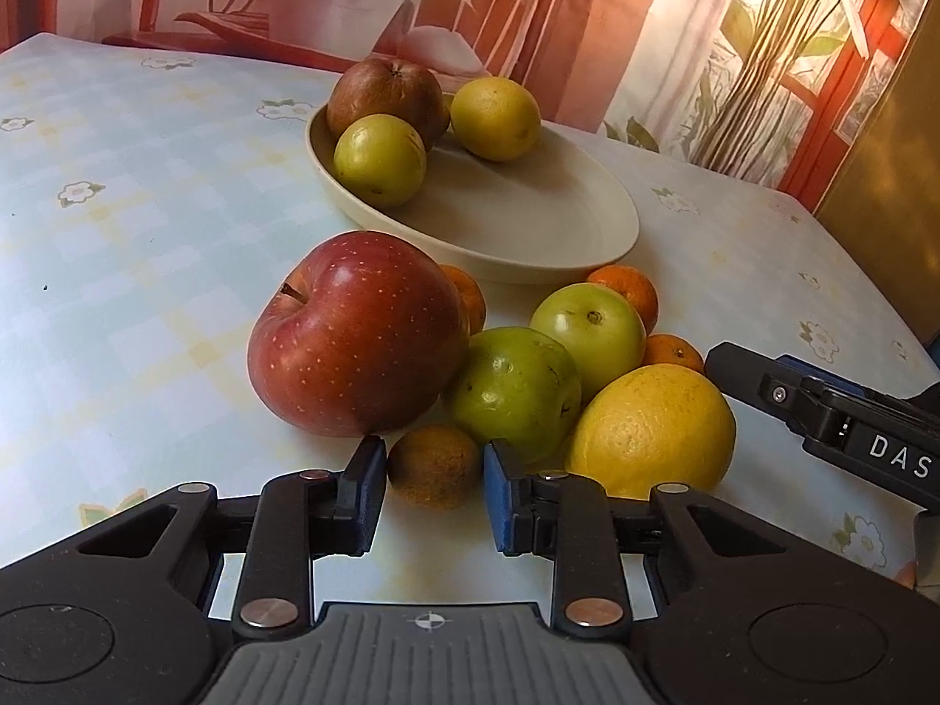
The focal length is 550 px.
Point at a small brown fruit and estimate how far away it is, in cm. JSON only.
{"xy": [433, 466], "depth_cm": 14.6}
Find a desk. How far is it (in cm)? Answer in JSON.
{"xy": [74, 277], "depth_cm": 19.9}
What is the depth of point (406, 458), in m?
0.149
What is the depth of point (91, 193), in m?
0.240
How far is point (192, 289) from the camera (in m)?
0.213
